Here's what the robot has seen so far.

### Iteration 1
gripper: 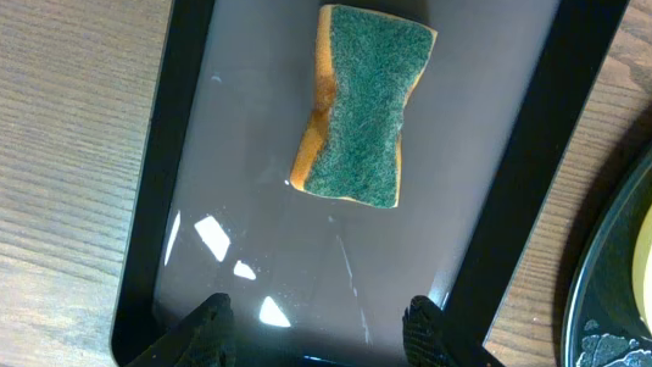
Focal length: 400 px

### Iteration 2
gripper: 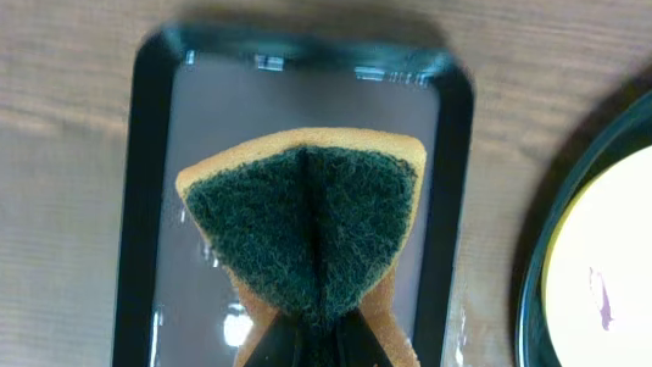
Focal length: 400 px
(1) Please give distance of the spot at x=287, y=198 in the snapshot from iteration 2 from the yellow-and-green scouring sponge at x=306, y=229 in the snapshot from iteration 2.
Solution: 8 mm
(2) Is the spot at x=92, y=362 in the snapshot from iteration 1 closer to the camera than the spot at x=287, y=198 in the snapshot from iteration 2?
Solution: nope
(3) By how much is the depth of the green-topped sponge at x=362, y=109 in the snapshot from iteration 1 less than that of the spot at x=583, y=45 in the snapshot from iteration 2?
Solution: 75 mm
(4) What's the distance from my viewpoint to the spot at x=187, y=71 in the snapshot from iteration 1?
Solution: 186 mm
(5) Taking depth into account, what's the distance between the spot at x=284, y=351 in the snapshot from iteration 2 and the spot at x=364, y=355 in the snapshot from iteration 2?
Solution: 13 mm
